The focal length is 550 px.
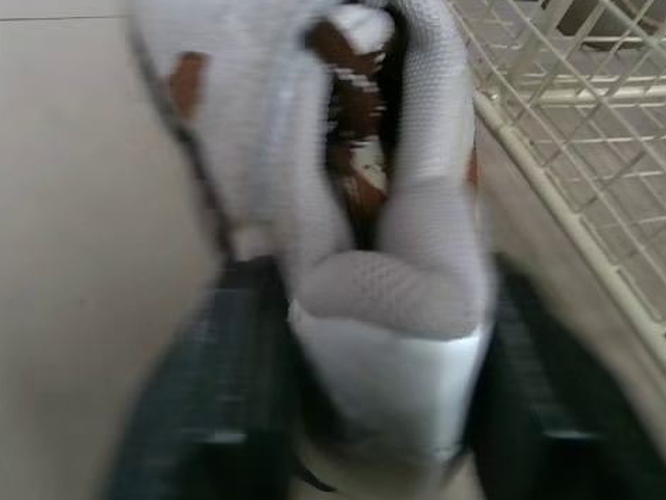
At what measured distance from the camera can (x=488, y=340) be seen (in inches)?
2.64

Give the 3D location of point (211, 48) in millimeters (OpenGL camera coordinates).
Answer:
(-21, 35, -95)

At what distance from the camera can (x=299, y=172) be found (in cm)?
7.5

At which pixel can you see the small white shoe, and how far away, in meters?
(318, 176), 0.075 meters

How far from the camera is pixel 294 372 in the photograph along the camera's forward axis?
0.067m

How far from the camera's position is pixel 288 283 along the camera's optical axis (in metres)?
0.073

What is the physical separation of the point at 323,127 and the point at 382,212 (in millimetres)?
15

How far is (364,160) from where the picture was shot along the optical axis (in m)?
0.081

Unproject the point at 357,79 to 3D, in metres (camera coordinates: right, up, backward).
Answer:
(0.003, 0.024, -0.078)

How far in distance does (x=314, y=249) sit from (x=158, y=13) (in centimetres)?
8.0

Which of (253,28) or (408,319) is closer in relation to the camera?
(408,319)

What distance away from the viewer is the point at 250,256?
81 millimetres

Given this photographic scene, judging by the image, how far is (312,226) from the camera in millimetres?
73

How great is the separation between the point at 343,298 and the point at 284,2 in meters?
0.047

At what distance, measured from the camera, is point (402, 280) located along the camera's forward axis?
2.51 inches
